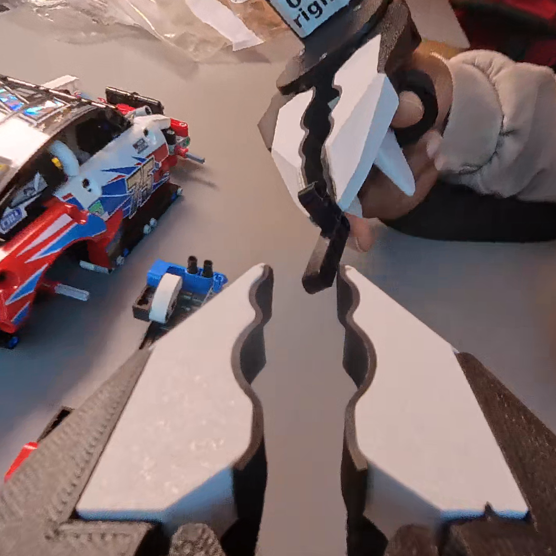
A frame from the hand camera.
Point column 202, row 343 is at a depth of 9.8 centimeters.
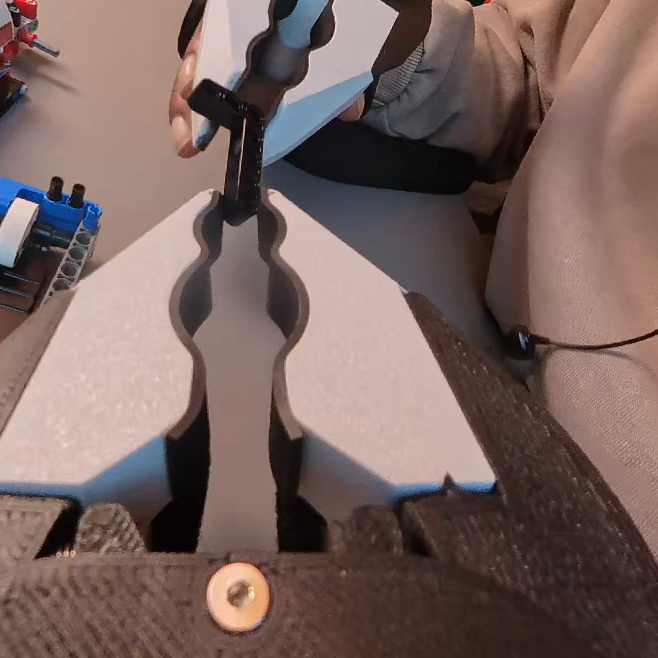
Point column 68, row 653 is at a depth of 4.8 centimeters.
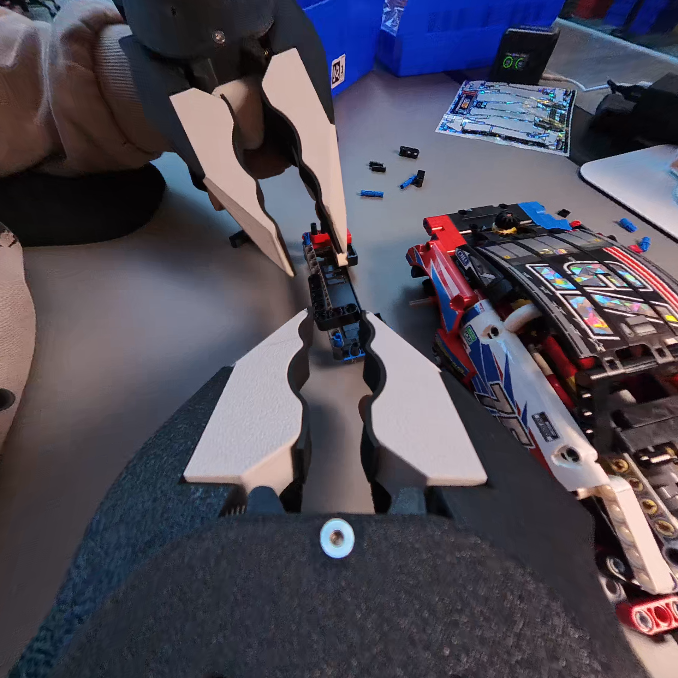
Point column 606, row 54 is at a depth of 265.6 centimeters.
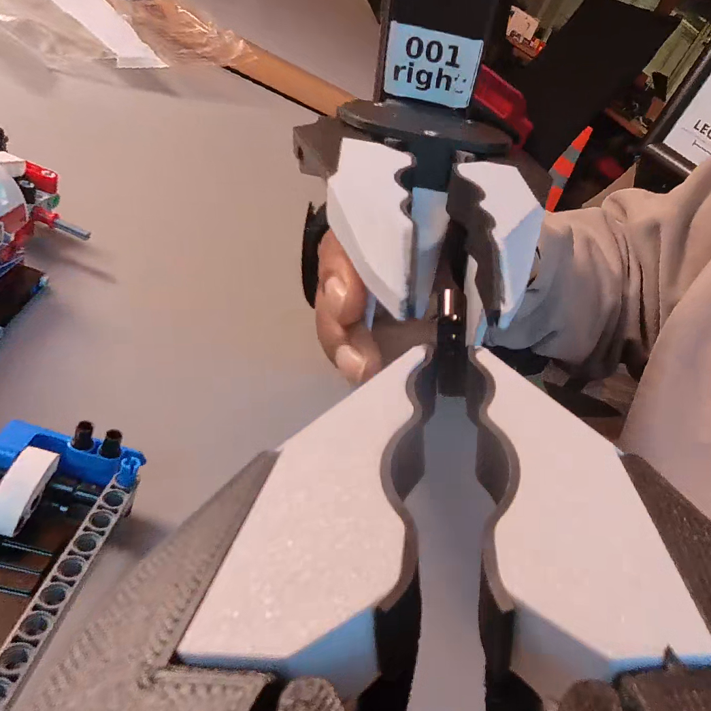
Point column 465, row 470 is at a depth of 28.1 centimeters.
